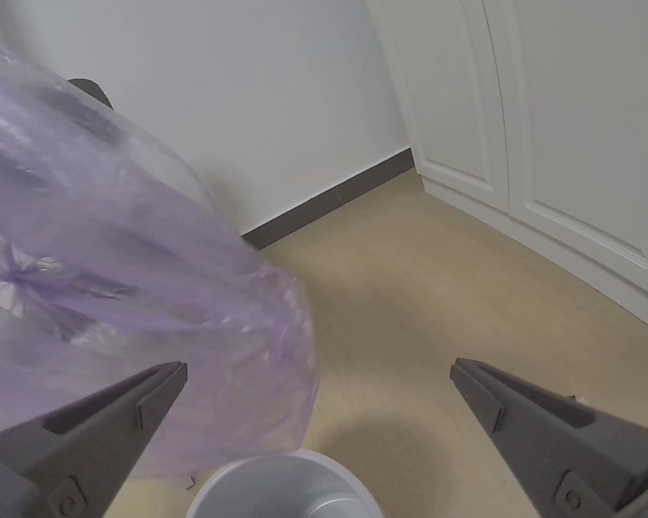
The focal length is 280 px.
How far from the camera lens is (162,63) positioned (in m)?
0.673

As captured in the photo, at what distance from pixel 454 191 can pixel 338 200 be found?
0.462 m

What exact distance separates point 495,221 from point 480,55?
0.436 meters

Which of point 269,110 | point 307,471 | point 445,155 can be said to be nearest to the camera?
point 307,471

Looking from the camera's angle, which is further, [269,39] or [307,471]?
[269,39]

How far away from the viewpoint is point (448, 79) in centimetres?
55.1

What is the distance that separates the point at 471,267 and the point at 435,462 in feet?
1.486

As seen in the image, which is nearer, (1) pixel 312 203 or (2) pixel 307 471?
(2) pixel 307 471

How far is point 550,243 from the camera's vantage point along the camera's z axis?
21.66 inches

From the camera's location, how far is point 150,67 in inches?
26.24

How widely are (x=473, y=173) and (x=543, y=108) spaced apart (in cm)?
29.0

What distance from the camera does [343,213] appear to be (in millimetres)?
1087

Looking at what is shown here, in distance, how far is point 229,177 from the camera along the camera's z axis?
93.0cm

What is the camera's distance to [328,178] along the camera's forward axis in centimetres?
105.7

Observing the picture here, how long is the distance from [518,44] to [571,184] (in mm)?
269

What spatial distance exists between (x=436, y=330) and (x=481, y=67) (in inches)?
21.83

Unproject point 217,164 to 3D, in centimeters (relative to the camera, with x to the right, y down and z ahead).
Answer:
(-36.3, -31.8, 89.6)

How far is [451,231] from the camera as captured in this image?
0.795 metres

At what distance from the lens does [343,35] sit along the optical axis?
2.628 ft

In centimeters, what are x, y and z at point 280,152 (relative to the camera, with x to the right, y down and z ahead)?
(-15.2, -37.2, 94.8)

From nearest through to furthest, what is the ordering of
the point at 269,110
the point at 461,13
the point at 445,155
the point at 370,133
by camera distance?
the point at 461,13 < the point at 445,155 < the point at 269,110 < the point at 370,133

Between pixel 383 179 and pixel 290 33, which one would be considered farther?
pixel 383 179

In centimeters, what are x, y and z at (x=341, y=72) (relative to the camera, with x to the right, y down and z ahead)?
(6.7, -65.0, 86.6)
